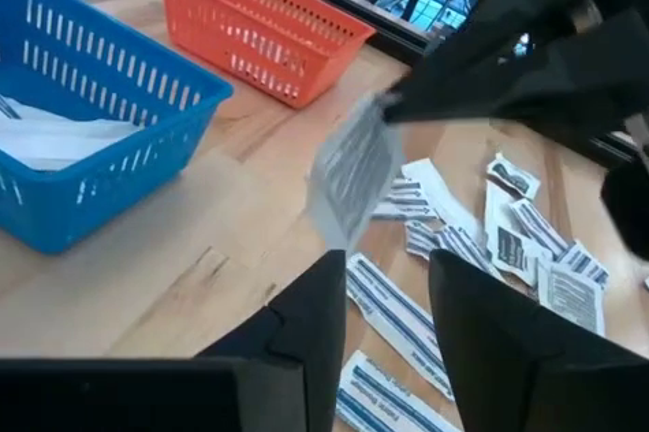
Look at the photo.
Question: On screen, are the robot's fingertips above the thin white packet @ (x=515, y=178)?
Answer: no

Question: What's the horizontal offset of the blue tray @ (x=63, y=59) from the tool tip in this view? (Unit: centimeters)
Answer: left: 17.6 cm

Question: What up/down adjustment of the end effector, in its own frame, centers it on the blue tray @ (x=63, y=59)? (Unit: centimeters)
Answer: up: 4.3 cm

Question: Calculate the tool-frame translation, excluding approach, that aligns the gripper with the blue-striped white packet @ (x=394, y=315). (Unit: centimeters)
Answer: right: 1.2 cm, then down: 8.0 cm

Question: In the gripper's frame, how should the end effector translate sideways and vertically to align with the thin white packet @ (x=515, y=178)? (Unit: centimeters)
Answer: right: 13.7 cm, then down: 6.5 cm

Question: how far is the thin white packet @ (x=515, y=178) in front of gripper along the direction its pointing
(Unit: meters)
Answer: 0.280 m

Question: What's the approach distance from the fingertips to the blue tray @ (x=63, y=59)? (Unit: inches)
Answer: 6.6 in

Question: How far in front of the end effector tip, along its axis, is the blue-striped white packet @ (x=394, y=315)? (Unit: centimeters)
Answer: 9.7 cm

